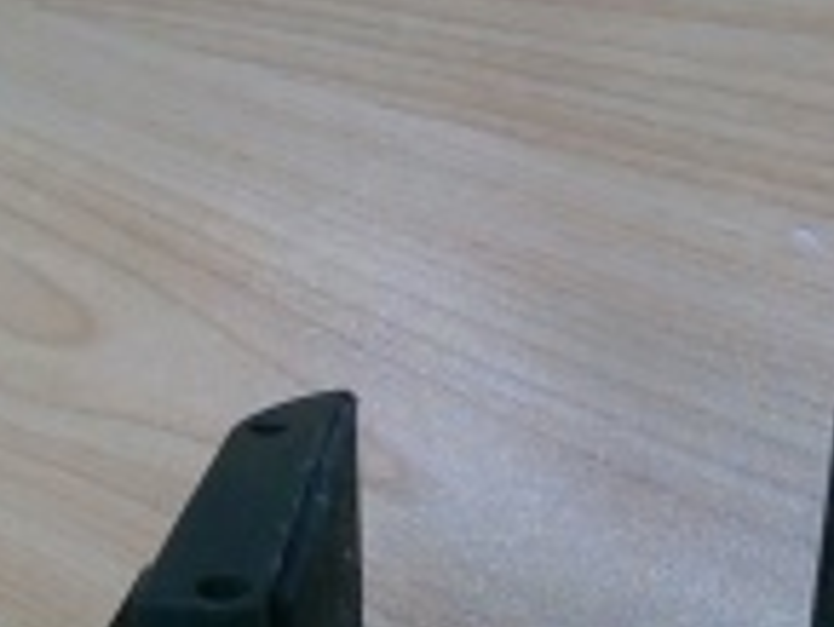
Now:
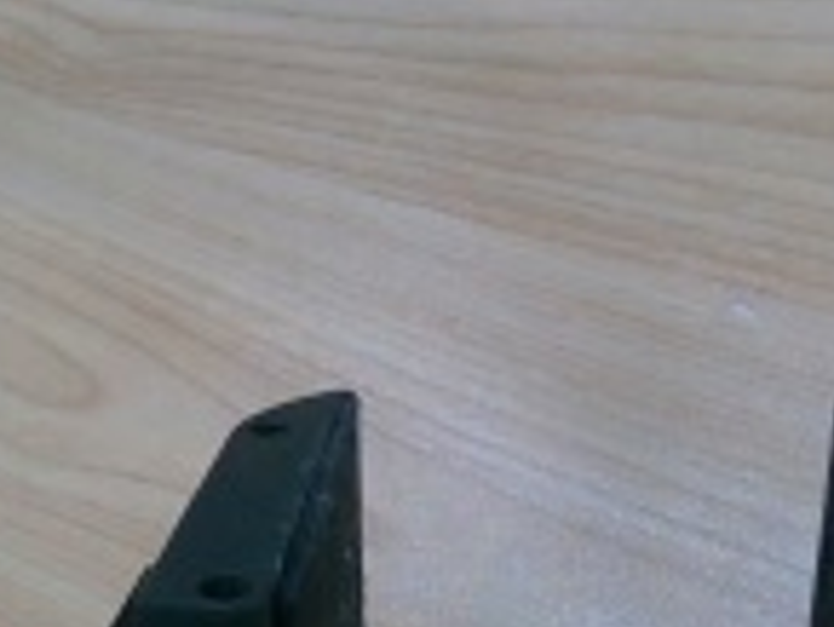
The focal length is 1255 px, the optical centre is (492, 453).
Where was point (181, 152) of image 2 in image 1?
[172, 60]
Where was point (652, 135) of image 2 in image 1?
[696, 42]
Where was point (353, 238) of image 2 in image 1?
[369, 155]
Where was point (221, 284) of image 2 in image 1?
[223, 206]
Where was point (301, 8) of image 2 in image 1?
out of view
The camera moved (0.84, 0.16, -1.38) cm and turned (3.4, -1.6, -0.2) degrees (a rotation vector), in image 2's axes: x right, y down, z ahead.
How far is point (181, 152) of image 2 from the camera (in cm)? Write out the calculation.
In image 1: (172, 60)
Lens distortion: small
With the camera's turn undone = (172, 60) rotated by (-3.4, 1.6, 0.2) degrees = (215, 142)
Disparity in x = 215 - 181 = 34 px
Pixels from centre = 215 - 492 = -277 px
Depth = (focal length * move right - pixels from centre * move ahead) / disparity = (1255 * 0.84 - (-277) * (-1.38)) / 34 = (1054.2 - 382.26) / 34 = 671.94 / 34 = 19.8 cm
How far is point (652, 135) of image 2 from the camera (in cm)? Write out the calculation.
In image 1: (696, 42)
Lens distortion: small
With the camera's turn undone = (696, 42) rotated by (-3.4, 1.6, 0.2) degrees = (730, 122)
Disparity in x = 730 - 652 = 78 px
Pixels from centre = 730 - 492 = 238 px
Depth = (focal length * move right - pixels from centre * move ahead) / disparity = (1255 * 0.84 - 238 * (-1.38)) / 78 = (1054.2 - (-328.44)) / 78 = 1382.64 / 78 = 17.7 cm
